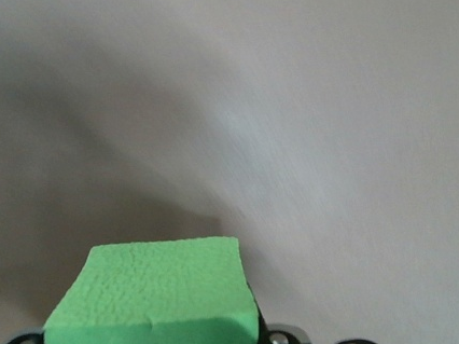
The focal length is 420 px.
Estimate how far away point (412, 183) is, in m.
0.19
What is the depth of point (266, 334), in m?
0.12
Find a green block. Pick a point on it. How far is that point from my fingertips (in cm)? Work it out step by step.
Where the fingertips would meet: pixel (163, 299), depth ≈ 16.4 cm
Green block: pixel (153, 326), depth ≈ 10.9 cm
Forward = object depth - fingertip depth = 10.9 - 16.4 = -5.5 cm
Right of the fingertips ≈ 0.1 cm
Down from the fingertips ≈ -1.3 cm
Straight-line distance = √(forward² + right² + down²) = √((-5.5)² + 0.1² + (-1.3)²) = 5.7 cm
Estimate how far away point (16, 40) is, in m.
0.17
